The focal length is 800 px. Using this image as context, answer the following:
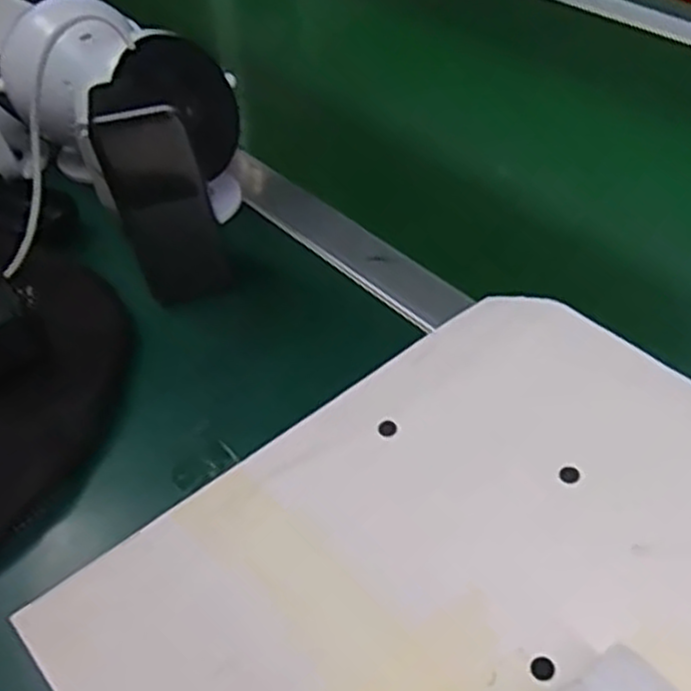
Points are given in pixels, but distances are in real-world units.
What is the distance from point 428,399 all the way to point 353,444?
52mm

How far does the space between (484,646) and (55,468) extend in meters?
0.25

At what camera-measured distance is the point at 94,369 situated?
49.3cm

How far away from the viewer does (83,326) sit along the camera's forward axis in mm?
517

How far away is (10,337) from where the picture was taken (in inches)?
19.55

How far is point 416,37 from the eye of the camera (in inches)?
78.15

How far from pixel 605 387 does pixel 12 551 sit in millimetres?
325

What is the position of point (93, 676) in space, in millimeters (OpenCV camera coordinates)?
(-113, 150, 356)

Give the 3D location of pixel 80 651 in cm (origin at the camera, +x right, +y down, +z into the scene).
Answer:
(-12.2, 14.3, 36.6)

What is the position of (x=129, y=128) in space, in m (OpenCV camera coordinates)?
(-0.118, -0.118, 0.469)

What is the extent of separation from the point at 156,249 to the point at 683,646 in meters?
0.37

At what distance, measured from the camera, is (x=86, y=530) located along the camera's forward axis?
42.3cm

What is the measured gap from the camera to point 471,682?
323 mm

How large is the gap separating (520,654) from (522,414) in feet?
0.46

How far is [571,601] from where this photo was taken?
0.35m

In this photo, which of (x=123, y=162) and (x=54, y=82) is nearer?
(x=123, y=162)

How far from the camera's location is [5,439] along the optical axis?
0.47 m

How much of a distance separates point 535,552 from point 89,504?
23.8cm

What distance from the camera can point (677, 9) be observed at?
0.77m
